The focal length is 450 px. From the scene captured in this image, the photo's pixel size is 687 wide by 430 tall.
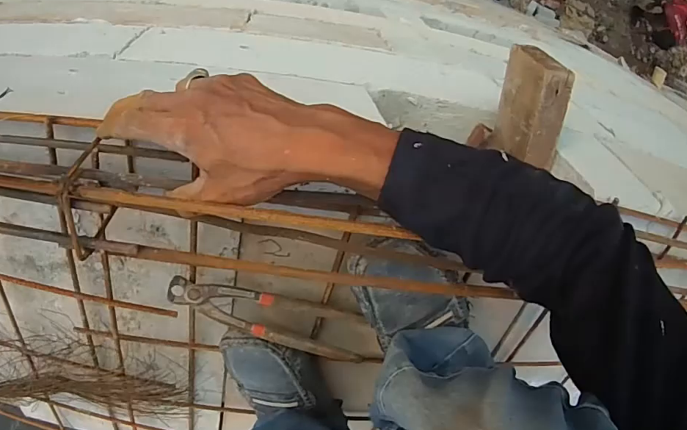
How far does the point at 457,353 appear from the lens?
1.411 ft

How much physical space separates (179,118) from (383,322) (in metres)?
0.280

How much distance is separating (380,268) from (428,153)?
17.1 centimetres

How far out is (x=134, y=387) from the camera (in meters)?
0.513

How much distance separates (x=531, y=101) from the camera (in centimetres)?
49.5

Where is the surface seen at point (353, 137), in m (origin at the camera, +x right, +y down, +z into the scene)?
(0.007, -0.047, 0.273)

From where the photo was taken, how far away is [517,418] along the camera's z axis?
0.605 feet

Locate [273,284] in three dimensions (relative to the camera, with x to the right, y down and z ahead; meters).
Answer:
(-0.075, 0.076, 0.485)

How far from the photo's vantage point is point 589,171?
51.1cm

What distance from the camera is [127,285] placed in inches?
18.10

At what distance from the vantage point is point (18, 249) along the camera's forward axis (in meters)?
0.418

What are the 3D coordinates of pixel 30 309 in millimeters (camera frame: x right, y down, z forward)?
(-387, 125, 461)

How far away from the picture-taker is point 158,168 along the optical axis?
375 millimetres

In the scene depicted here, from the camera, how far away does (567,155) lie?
0.539 metres

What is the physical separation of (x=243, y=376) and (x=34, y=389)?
1.109 feet
